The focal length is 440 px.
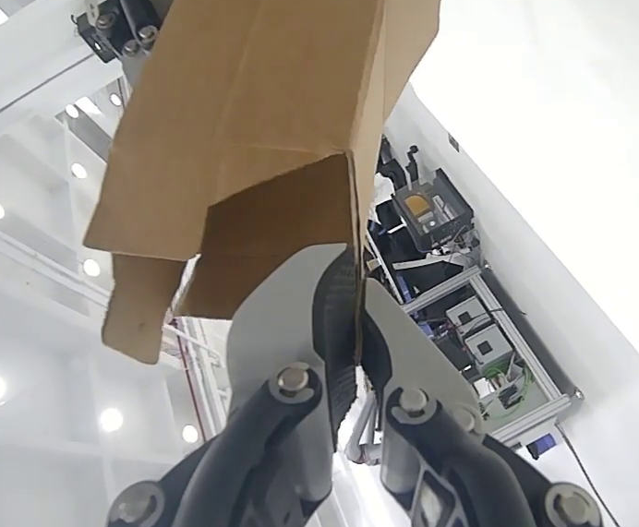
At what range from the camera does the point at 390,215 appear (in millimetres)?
3447

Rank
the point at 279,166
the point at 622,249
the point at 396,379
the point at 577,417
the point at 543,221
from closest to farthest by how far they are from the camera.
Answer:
the point at 396,379 < the point at 279,166 < the point at 622,249 < the point at 543,221 < the point at 577,417

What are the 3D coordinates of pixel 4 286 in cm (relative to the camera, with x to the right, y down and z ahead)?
(-350.6, 25.8, 508.6)

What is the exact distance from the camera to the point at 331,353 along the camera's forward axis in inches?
4.02

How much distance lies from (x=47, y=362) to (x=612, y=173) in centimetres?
591.1

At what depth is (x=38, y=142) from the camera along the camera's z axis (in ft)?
19.419

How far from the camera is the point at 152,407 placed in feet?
18.845

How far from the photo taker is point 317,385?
0.281 ft

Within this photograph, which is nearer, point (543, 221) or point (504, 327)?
point (543, 221)

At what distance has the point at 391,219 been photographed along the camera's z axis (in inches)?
135.44

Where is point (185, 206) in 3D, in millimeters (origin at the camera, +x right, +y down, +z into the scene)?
(-35, -15, 120)

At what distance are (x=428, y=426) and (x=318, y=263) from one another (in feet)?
0.167

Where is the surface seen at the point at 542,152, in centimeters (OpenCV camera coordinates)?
(23.2, -11.6, 44.4)

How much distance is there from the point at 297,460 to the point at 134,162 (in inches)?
3.69

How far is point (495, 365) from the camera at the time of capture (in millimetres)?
2976

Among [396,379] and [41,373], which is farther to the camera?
[41,373]

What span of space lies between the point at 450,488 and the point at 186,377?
21.935ft

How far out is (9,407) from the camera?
4558mm

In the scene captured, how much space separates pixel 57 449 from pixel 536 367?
15.710 ft

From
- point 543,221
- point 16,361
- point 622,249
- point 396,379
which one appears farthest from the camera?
point 16,361

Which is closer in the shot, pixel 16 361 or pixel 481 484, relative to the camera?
pixel 481 484

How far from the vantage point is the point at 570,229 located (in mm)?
467

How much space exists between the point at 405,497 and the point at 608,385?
8.632 feet
